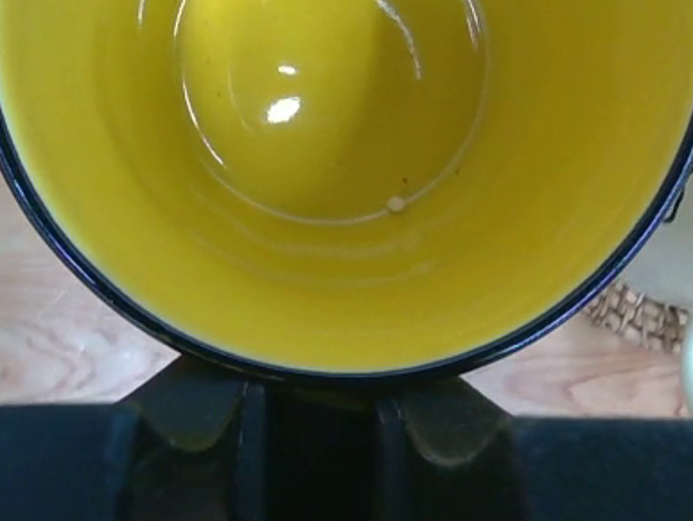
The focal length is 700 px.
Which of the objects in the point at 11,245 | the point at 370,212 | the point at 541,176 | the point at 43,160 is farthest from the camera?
the point at 11,245

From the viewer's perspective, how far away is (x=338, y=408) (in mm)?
82

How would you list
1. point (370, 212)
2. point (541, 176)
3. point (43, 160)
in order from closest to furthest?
1. point (43, 160)
2. point (541, 176)
3. point (370, 212)

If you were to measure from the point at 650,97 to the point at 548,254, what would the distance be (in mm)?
25

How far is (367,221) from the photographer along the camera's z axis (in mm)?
130

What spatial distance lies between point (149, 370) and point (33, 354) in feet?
0.12

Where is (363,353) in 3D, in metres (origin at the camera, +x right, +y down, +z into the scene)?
(0.002, 0.012, 0.094)

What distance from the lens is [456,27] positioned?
0.13m

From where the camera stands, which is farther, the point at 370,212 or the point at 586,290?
the point at 370,212

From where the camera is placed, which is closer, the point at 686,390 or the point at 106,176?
the point at 106,176

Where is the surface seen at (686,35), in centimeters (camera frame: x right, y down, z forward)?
(4.4, -2.9, 9.0)

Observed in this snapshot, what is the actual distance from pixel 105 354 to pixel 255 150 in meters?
0.12

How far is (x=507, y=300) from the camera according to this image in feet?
0.31

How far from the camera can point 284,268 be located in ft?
0.38

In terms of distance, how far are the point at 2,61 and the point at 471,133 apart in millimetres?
81

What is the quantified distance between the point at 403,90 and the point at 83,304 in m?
0.14

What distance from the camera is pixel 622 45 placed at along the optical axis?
10.0 centimetres

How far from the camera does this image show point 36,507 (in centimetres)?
3.1

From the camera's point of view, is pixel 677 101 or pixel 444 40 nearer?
pixel 677 101

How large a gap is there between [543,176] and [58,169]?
7.1 cm

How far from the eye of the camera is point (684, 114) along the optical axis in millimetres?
89

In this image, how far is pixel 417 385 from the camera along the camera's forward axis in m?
0.09

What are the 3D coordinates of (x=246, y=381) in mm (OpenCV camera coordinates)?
(-13, 15, 90)
